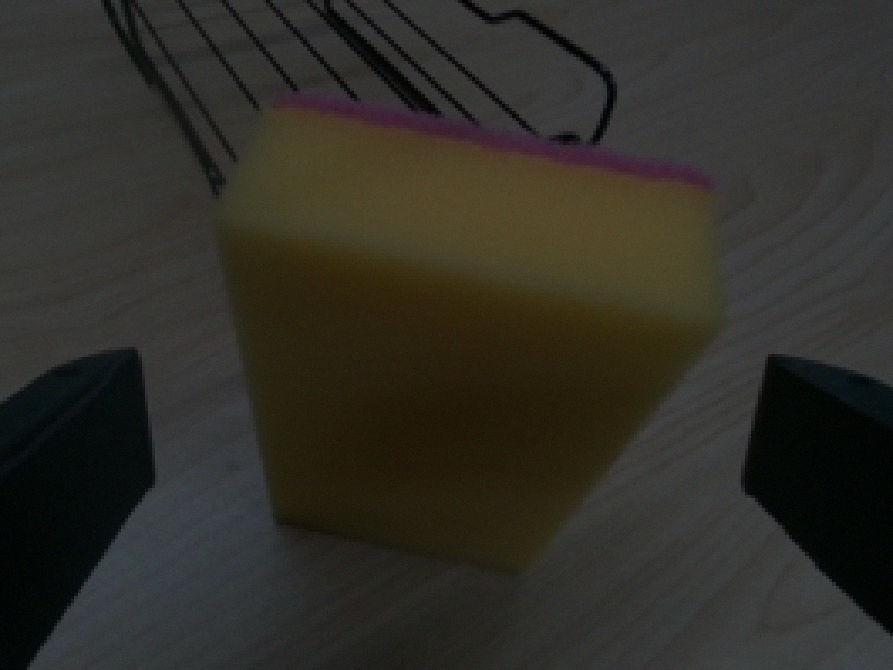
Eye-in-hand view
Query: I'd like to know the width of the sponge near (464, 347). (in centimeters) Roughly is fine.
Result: Around 7 centimeters, I'd say.
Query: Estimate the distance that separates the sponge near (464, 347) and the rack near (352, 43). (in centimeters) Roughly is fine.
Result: I get 27 centimeters.
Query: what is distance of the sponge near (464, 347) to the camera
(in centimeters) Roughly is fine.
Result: The camera is 9 centimeters from the sponge near (464, 347).
